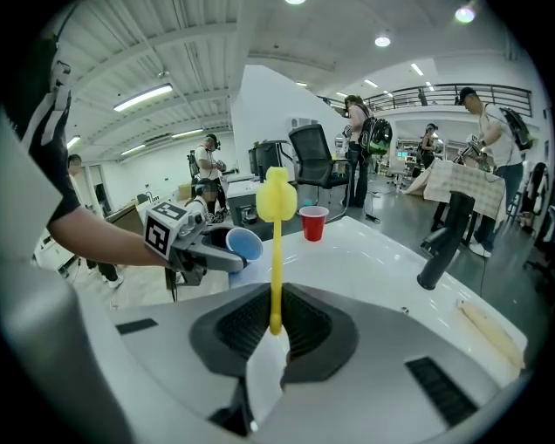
1. What distance is the surface at x=193, y=217 from the camera at?
0.22 m
2. Could you figure out which of the surface at x=343, y=181 and the yellow brush is farther away?
the surface at x=343, y=181
3. What is the distance between the camera and the surface at x=311, y=119?
3.38 m
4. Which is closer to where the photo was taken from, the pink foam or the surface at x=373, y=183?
This photo doesn't show any pink foam.
